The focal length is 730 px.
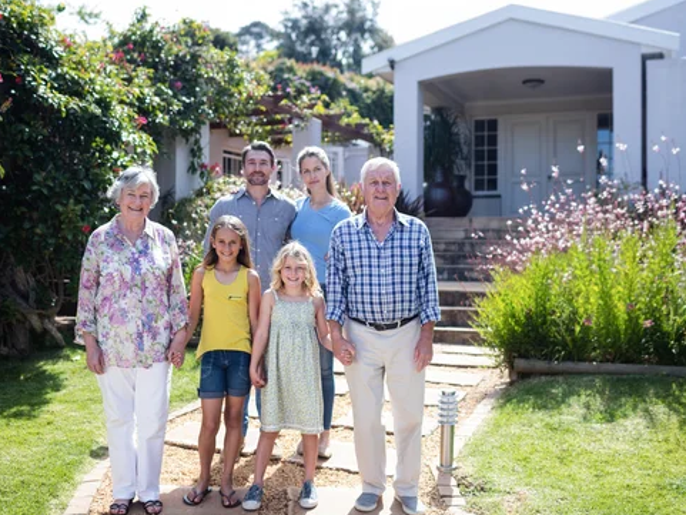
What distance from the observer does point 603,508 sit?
3.70 metres

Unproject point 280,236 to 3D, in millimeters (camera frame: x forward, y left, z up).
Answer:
(4405, 378, 129)

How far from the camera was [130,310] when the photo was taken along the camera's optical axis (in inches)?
141

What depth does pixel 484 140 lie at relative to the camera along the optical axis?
1455 centimetres

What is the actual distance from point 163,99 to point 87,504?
685 cm

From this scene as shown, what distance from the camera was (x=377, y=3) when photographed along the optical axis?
4144 cm

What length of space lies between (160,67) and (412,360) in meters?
7.82

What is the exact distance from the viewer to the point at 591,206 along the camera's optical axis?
22.8ft

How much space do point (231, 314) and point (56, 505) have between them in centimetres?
136

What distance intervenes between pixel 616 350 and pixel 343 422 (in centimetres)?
229

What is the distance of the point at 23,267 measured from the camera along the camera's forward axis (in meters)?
7.17

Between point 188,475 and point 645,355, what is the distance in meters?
3.71

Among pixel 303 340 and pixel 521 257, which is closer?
pixel 303 340

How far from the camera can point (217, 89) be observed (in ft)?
35.0

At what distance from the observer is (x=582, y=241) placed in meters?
6.62

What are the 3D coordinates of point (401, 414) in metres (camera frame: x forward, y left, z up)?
(3.69, -0.29, -0.79)

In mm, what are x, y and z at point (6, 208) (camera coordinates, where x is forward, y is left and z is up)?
(6694, 3109, 448)

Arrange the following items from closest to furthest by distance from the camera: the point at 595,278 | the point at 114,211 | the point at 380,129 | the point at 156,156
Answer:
the point at 595,278 < the point at 114,211 < the point at 156,156 < the point at 380,129

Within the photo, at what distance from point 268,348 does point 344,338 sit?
0.42 meters

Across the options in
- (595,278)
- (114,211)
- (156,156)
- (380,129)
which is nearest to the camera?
(595,278)

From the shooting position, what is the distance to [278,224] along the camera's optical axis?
4400 millimetres

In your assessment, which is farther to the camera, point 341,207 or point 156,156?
point 156,156
